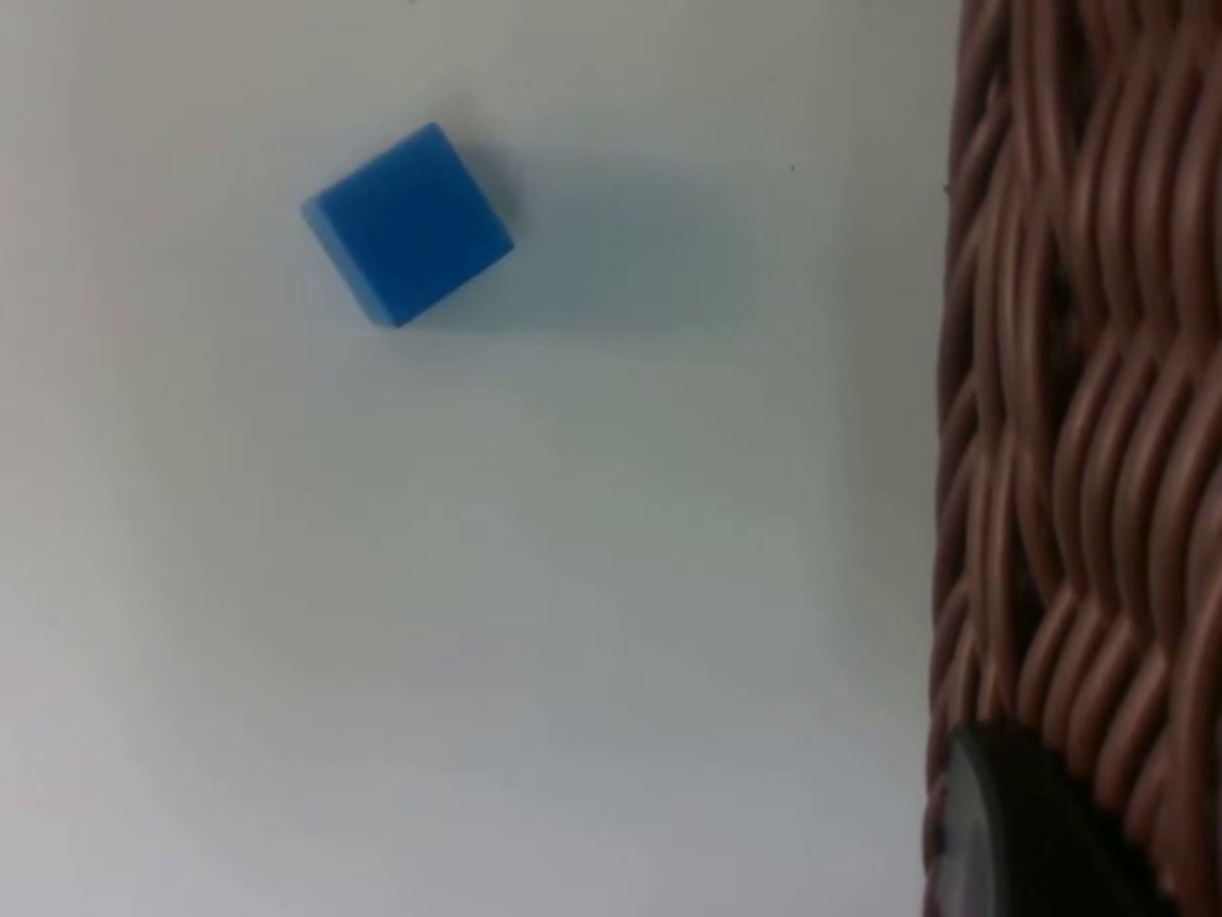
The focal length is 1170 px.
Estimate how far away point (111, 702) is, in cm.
25.3
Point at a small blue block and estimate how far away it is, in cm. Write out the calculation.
Position in the image: (409, 228)
Endpoints: (342, 272), (477, 185)
Size in pixels = sqrt((477 - 342)^2 + (272 - 185)^2) = 161 px
Real size ≈ 3.4 cm
Depth = focal length * real size / size in pixels = 1170 * 3.4 / 161 = 24.7 cm
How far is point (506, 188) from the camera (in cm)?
27.3
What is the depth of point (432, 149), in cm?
24.5
